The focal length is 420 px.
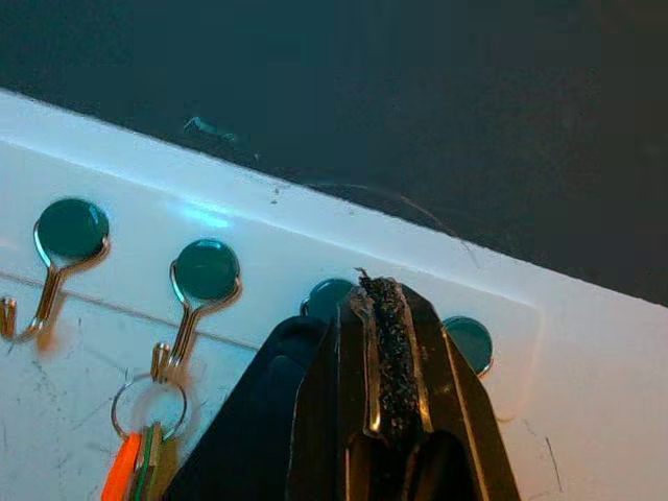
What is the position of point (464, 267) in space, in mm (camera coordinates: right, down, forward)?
(45, 8, 145)

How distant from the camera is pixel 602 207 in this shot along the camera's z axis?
0.154 meters

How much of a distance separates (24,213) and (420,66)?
14.3cm

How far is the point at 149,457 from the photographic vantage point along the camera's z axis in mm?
128

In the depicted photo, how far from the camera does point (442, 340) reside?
0.080 m

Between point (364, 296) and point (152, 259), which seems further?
point (152, 259)

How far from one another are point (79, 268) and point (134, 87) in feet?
0.207

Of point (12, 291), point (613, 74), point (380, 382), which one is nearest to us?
point (380, 382)

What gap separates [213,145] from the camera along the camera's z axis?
14.3cm

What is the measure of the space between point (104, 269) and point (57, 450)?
57 mm

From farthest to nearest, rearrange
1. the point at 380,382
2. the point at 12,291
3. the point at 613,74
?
1. the point at 613,74
2. the point at 12,291
3. the point at 380,382

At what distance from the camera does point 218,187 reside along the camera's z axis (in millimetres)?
141

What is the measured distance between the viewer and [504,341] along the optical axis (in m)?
0.142

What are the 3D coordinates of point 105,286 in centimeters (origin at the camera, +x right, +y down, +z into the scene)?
(-7.2, 1.3, 13.4)

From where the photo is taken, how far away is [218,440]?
0.263 feet

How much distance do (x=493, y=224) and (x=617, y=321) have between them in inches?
2.17

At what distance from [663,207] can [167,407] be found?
0.617ft

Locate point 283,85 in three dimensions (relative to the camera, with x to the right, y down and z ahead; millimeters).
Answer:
(-18, -56, 149)

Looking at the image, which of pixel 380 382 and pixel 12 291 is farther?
pixel 12 291

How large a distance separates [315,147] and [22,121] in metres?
0.095

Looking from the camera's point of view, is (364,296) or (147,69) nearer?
(364,296)

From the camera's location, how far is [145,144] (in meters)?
0.140

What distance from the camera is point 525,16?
16.3 centimetres
